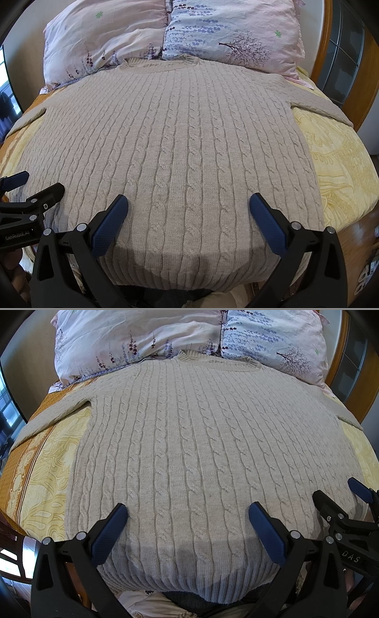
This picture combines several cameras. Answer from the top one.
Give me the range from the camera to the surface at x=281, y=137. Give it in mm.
156 mm

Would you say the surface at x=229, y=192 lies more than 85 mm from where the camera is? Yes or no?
yes

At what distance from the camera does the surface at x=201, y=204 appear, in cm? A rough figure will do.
11 cm

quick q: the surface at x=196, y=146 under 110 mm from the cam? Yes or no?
no

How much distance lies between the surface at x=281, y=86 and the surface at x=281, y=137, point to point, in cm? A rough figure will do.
19 cm

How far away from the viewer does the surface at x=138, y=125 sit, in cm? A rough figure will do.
17 cm

